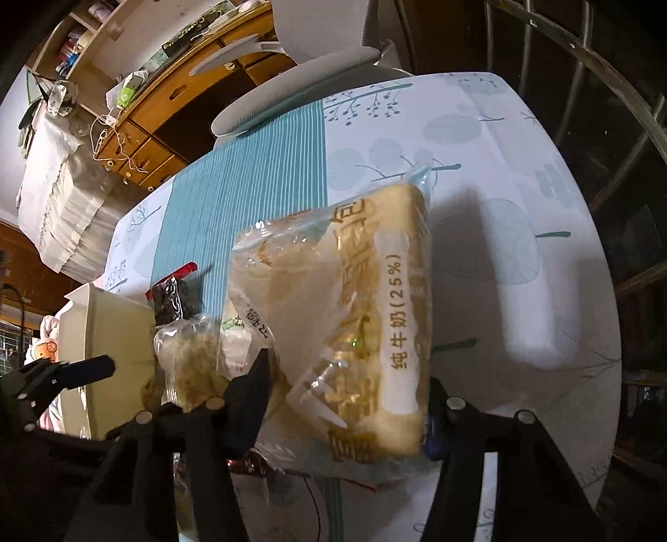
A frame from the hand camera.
Query: Determine whether the tablecloth @ (500,138) is positioned farther from the camera than the spot at (153,259).
Result: no
Query: Determine whether the spot at (381,414) is positioned farther from the camera than the spot at (277,244).
Result: no
Query: Determine whether the spot at (334,393) is positioned farther from the camera than the spot at (476,274).
Result: no
Query: Determine whether the bread bag @ (358,316) is positioned farther from the camera than the spot at (513,337).
Result: no
Query: I want to know how far the spot at (289,435) is from the camera. Answer in cm. Reply in plain English.
Result: The distance between the camera and the spot at (289,435) comes out to 9.7 centimeters.
Query: How far is the bread bag @ (358,316) away from the tablecloth @ (500,138)? Answer in cm. Reply in plain English.
Result: The 3D distance between the bread bag @ (358,316) and the tablecloth @ (500,138) comes to 18.4 centimeters.
